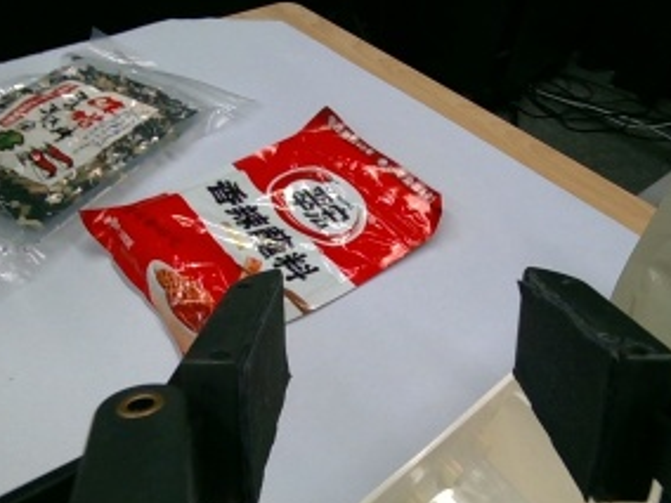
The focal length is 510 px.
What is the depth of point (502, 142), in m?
0.503
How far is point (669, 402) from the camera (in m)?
0.071
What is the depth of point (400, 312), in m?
0.331
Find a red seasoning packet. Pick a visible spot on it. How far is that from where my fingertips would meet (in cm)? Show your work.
Where the fingertips would meet: at (398, 311), depth ≈ 11.2 cm
Red seasoning packet: at (315, 211), depth ≈ 38.3 cm
Forward = object depth - fingertip depth = 38.3 - 11.2 = 27.1 cm
Right of the fingertips ≈ -4.0 cm
Down from the fingertips ≈ -5.5 cm
Straight-line distance = √(forward² + right² + down²) = √(27.1² + (-4.0)² + (-5.5)²) = 27.9 cm
